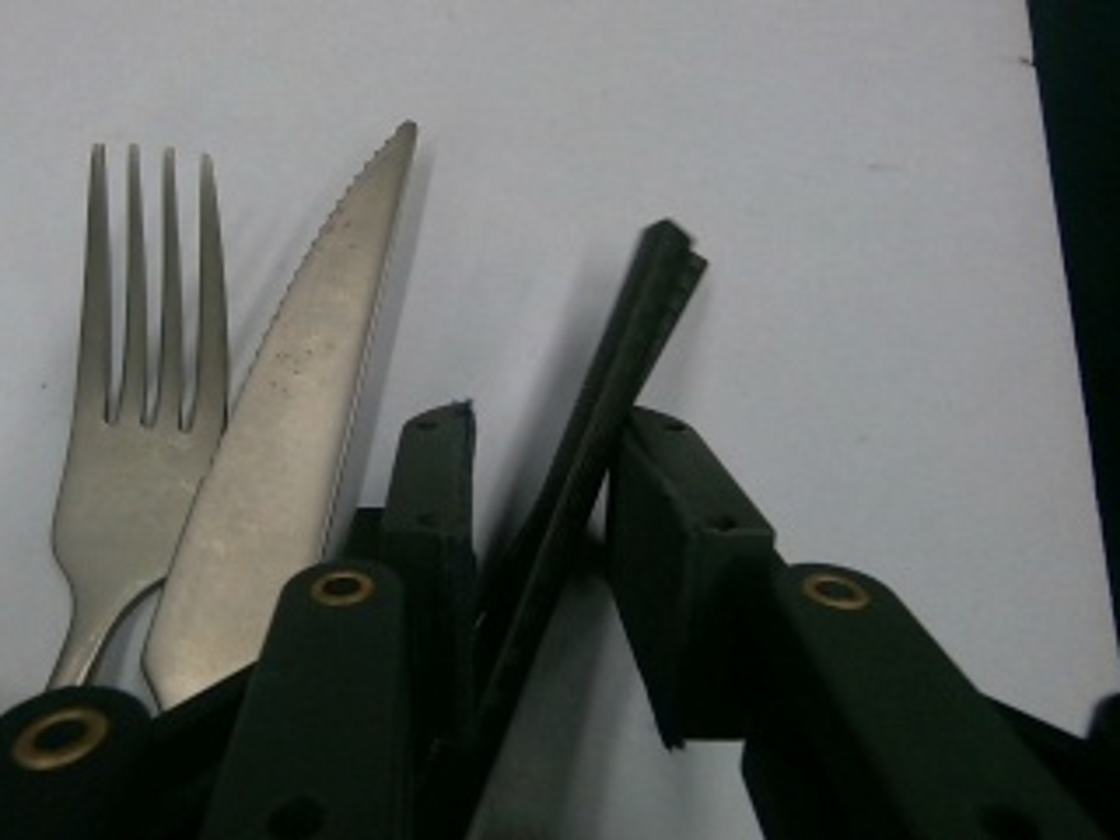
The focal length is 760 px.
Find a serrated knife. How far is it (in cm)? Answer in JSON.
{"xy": [250, 540], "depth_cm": 10.6}
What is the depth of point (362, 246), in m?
0.13
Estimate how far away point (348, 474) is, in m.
0.11
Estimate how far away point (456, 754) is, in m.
0.08
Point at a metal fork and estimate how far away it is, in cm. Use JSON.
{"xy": [145, 446], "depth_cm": 11.3}
